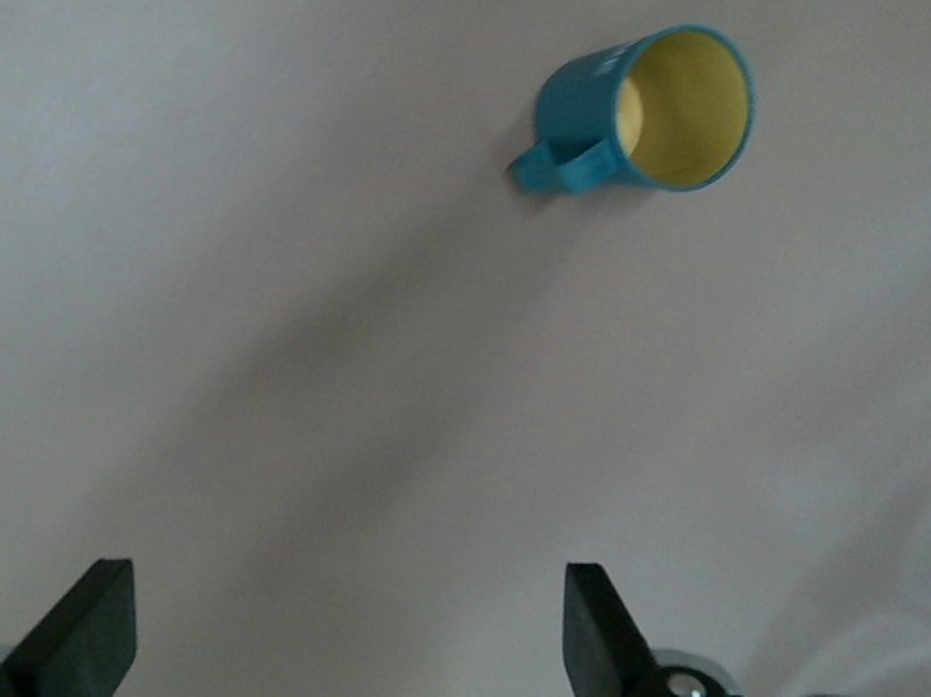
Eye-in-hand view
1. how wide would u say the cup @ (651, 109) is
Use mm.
I'd put it at 67 mm.
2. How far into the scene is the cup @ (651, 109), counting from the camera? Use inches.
Its depth is about 17.0 in.
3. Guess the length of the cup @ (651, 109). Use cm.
11.3 cm, roughly.
